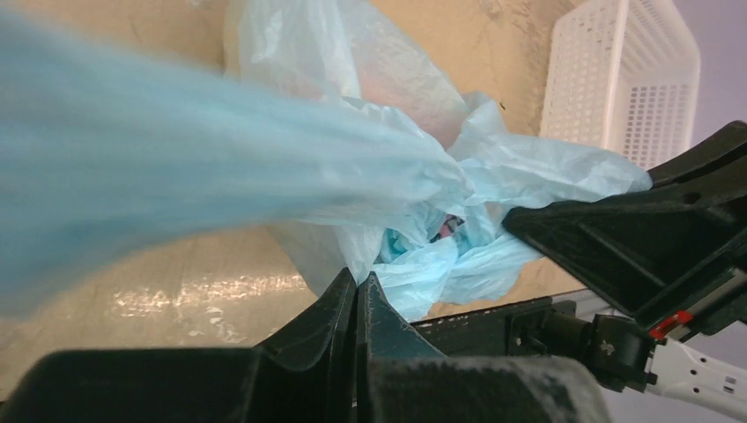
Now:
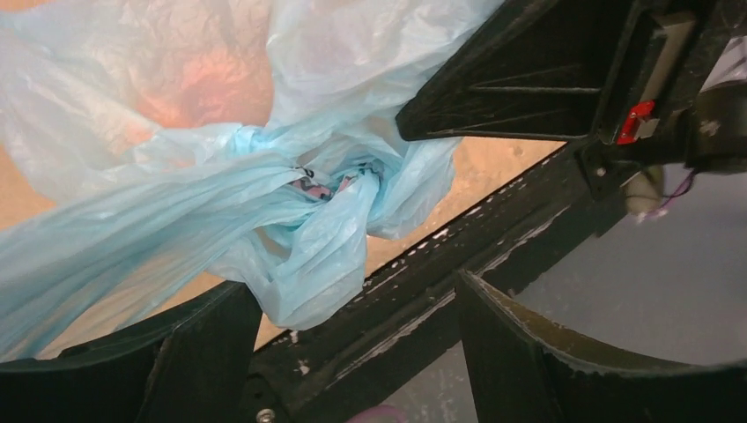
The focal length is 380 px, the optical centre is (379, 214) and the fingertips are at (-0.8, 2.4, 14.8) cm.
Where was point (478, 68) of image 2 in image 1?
[600, 216]
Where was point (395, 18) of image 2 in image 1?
[578, 158]
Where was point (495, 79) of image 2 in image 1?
[600, 232]
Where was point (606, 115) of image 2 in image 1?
[654, 307]
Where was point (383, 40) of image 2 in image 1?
[567, 166]
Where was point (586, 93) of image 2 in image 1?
[653, 282]
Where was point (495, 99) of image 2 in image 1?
[588, 246]
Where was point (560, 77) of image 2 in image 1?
[639, 261]
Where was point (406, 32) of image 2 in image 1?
[593, 171]
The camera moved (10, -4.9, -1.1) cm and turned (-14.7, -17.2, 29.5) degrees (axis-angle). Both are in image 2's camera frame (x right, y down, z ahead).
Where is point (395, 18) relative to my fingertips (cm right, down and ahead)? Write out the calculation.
Same point in image 1: (578, 158)
Lens distortion: small
With the camera's turn undone = (578, 158) rotated by (14.7, 17.2, -29.5) degrees = (681, -139)
Disparity in x = 681 - 395 = 286 px
Pixels from centre = 681 - 379 = 302 px
Depth = (focal length * move right - pixels from centre * move ahead) / disparity = (380 * 10 - 302 * (-1.1)) / 286 = (3800 - (-332.2)) / 286 = 4132.2 / 286 = 14.4 cm
Right of the camera = (x - centre x) * depth / focal length = (395 - 379) * 14.4 / 380 = 0.6 cm
Down from the camera = (y - centre y) * depth / focal length = (18 - 214) * 14.4 / 380 = -7.4 cm
From the fingertips = (right, down, depth) - fingertips = (0.6, -7.4, 14.4) - (-0.8, 2.4, 14.8) = (1.4, -9.8, -0.4) cm
Between the fingers? no
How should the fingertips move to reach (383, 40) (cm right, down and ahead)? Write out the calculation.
Same point in image 1: (567, 166)
Lens distortion: small
With the camera's turn undone = (567, 166) rotated by (14.7, 17.2, -29.5) degrees = (669, -117)
Disparity in x = 669 - 383 = 286 px
Pixels from centre = 669 - 379 = 290 px
Depth = (focal length * move right - pixels from centre * move ahead) / disparity = (380 * 10 - 290 * (-1.1)) / 286 = (3800 - (-319)) / 286 = 4119 / 286 = 14.4 cm
Right of the camera = (x - centre x) * depth / focal length = (383 - 379) * 14.4 / 380 = 0.2 cm
Down from the camera = (y - centre y) * depth / focal length = (40 - 214) * 14.4 / 380 = -6.6 cm
From the fingertips = (right, down, depth) - fingertips = (0.2, -6.6, 14.4) - (-0.8, 2.4, 14.8) = (1.0, -9.0, -0.4) cm
Between the fingers? no
